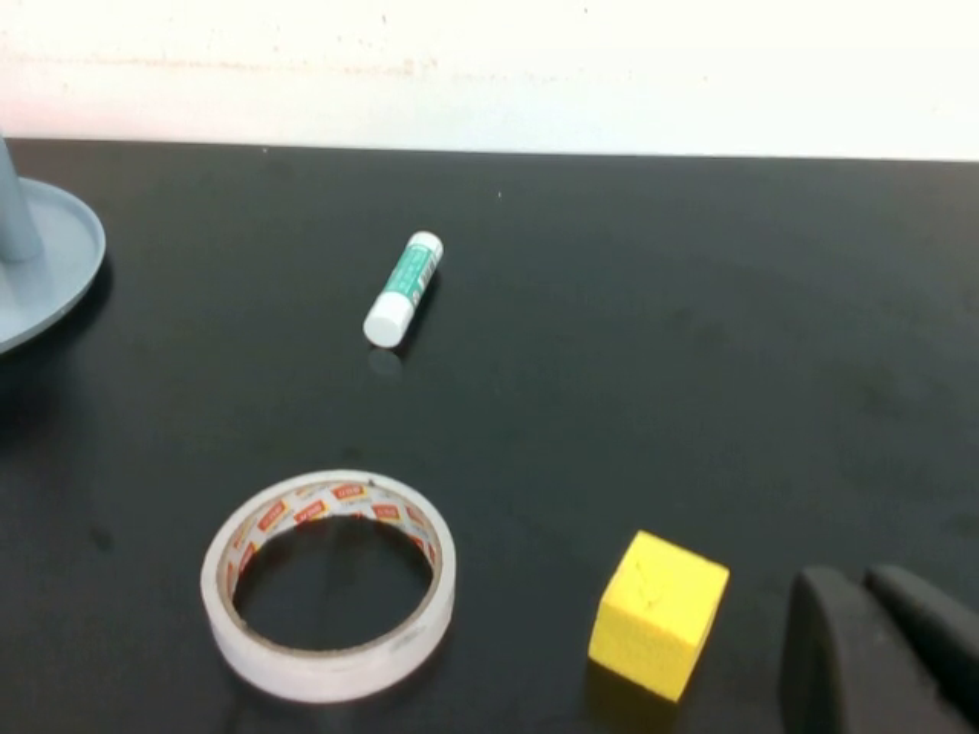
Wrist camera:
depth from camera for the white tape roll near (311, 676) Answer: 13.1 in
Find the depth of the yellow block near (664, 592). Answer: 13.2 in
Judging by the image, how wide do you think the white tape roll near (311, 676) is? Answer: 3.7 in
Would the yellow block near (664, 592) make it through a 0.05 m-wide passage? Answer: Yep
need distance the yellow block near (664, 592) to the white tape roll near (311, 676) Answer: 5.1 in
